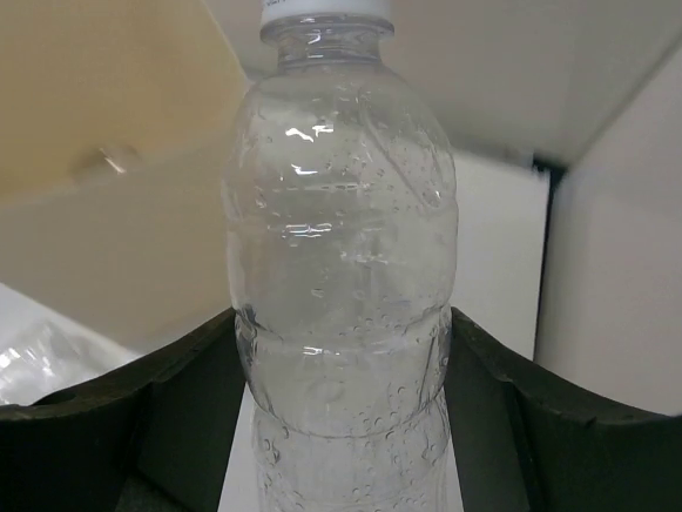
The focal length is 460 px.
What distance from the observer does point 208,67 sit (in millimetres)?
381

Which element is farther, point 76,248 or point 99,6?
point 99,6

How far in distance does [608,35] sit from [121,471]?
0.537 metres

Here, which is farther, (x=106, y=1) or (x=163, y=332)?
(x=163, y=332)

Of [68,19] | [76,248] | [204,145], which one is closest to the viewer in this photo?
[204,145]

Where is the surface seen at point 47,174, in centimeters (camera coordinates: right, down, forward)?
(-26.7, -7.4, 42.9)

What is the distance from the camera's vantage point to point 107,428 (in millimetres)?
67

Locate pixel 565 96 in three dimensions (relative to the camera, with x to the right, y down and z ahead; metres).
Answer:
(0.258, -0.183, 0.515)

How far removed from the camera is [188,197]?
285 millimetres

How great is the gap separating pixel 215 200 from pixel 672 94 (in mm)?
440

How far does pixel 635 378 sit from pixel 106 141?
510mm

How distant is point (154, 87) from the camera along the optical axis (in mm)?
422

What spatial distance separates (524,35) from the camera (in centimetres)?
46.9

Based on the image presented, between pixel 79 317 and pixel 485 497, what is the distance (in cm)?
36.4

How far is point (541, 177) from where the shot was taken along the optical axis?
24.32 inches

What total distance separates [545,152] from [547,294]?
0.192 meters

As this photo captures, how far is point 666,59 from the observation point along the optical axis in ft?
1.448

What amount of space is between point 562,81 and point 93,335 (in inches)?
22.30

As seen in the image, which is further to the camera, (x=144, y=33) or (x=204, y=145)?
(x=144, y=33)

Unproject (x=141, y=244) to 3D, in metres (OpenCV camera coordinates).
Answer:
(-0.129, -0.007, 0.303)

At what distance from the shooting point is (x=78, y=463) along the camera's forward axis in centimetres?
6.1

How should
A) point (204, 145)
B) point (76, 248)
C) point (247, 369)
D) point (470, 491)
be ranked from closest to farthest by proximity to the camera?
point (470, 491) < point (247, 369) < point (204, 145) < point (76, 248)

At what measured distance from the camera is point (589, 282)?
47.9cm
